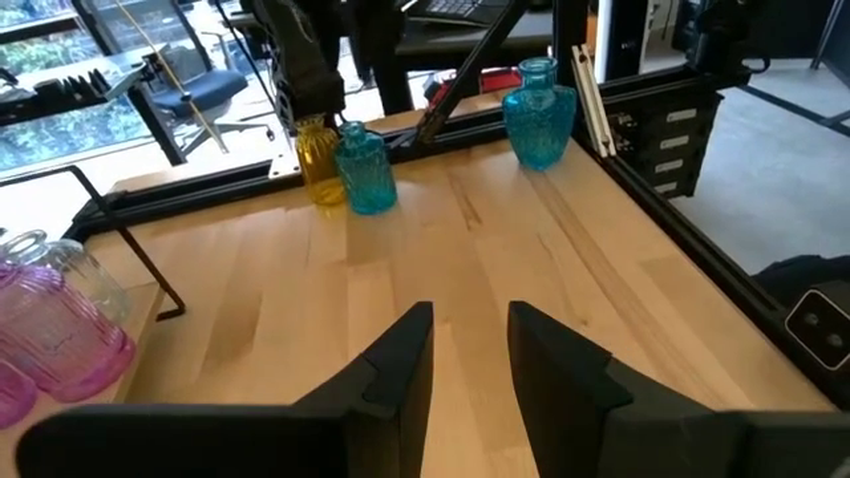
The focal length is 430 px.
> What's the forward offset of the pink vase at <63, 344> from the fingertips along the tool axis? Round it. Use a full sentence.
The axial distance from the jaws to the pink vase at <63, 344> is 7 inches.
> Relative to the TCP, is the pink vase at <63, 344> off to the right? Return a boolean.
false
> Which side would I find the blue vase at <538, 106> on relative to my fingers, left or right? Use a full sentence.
Compared with the jaws, the blue vase at <538, 106> is off to the right.
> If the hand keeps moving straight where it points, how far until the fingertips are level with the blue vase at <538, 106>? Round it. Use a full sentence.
The forward distance from the fingertips along the tool axis to the blue vase at <538, 106> is 17 inches.
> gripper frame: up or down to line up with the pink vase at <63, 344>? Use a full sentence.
To aim directly at the pink vase at <63, 344>, the end effector must shift, in its own frame, down.
